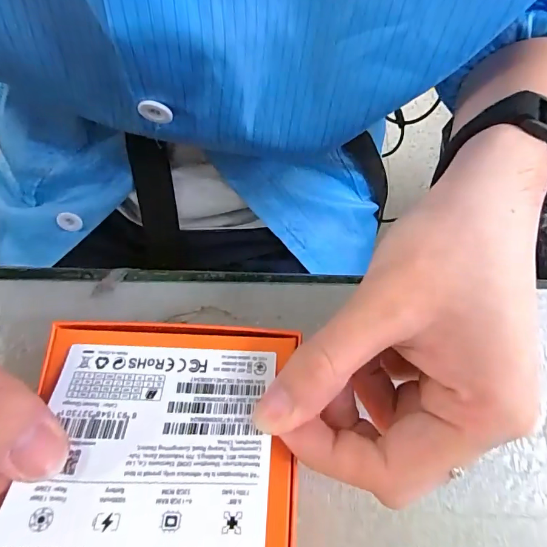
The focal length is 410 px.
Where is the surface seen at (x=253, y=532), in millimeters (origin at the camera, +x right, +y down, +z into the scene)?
(-5, 75, 126)

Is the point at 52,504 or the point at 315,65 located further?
the point at 315,65

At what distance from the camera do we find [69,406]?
0.151m

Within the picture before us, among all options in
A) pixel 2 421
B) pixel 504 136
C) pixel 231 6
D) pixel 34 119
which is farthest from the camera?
pixel 34 119

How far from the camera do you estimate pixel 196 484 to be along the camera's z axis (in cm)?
13.5

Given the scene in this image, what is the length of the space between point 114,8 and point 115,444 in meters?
0.176

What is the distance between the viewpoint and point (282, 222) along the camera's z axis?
36.4cm

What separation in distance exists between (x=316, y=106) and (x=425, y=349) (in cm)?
15.7

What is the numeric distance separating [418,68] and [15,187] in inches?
15.20

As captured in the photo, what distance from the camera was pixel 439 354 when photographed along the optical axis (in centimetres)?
13.3

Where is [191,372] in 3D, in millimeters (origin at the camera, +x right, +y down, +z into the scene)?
(-30, 36, 158)

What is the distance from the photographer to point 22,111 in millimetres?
335

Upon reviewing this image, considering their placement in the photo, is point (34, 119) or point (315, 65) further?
point (34, 119)

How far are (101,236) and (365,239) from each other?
254mm

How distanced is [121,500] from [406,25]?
224 mm

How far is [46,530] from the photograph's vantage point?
0.426ft

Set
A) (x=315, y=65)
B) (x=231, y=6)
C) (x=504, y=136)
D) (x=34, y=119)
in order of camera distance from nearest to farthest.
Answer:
1. (x=504, y=136)
2. (x=231, y=6)
3. (x=315, y=65)
4. (x=34, y=119)

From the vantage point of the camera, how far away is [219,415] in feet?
0.491

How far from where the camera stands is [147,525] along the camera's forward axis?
0.129 metres

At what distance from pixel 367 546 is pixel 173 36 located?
0.818 feet

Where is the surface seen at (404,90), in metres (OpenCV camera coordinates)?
(0.071, -0.098, 0.207)

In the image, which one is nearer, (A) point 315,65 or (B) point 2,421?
(B) point 2,421

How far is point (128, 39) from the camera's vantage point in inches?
7.28
